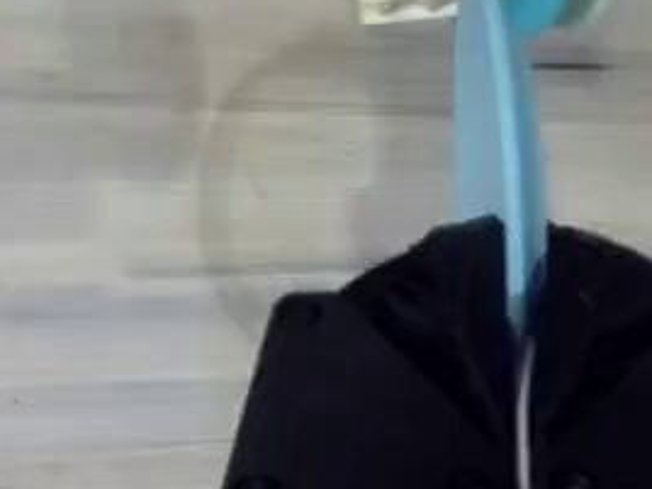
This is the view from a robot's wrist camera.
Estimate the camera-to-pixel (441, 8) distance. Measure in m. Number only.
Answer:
0.475
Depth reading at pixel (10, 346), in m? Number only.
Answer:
0.501
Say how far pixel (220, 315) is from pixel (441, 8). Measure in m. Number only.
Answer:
0.205
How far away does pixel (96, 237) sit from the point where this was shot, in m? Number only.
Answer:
0.496
